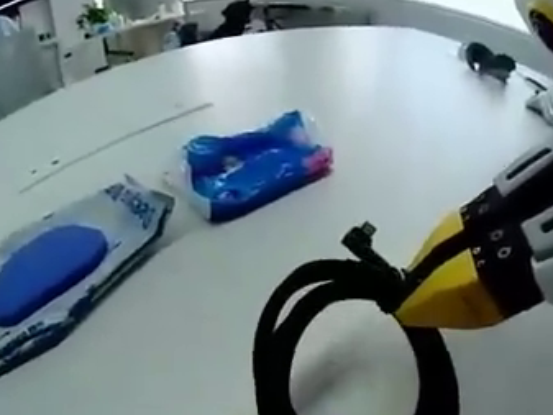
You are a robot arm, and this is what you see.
**Question:** what is distance of pixel <132, 187> to the camera
a: 28.2 cm
b: 19.5 cm
**Answer:** a

**Question:** How far from the camera would you say pixel <82, 186> is?
a: 11.9 cm
b: 33.3 cm
c: 23.6 cm
d: 16.7 cm
**Answer:** b

**Question:** Estimate the camera's range to pixel <511, 128>.
a: 27.9 cm
b: 47.1 cm
**Answer:** b

**Question:** how far away is pixel <297, 296> from the camera in this shot
a: 38.9 cm
b: 147.8 cm
c: 19.9 cm
d: 75.8 cm
**Answer:** c

